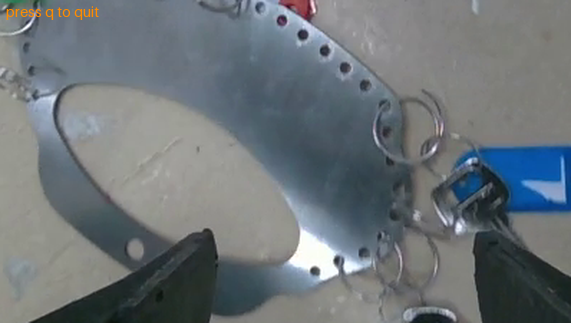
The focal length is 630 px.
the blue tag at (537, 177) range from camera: 0.203 m.
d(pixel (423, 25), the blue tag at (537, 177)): 0.065 m.
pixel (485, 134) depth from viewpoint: 0.208 m.
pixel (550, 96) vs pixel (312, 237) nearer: Pixel (550, 96).
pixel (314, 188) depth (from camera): 0.229 m.
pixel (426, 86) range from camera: 0.213 m.
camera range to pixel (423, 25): 0.211 m.
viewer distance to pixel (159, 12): 0.242 m.
